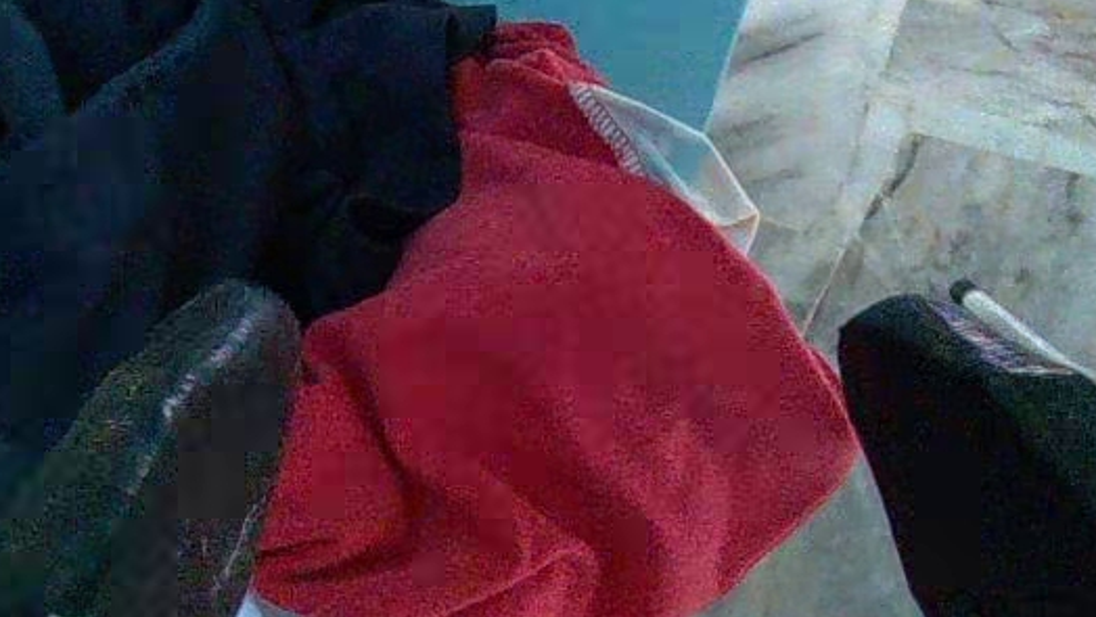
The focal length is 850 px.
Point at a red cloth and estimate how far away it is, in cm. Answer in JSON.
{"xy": [551, 440], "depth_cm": 16.6}
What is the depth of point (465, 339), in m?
0.179
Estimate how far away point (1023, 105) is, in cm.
112.3
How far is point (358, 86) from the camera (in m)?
0.244
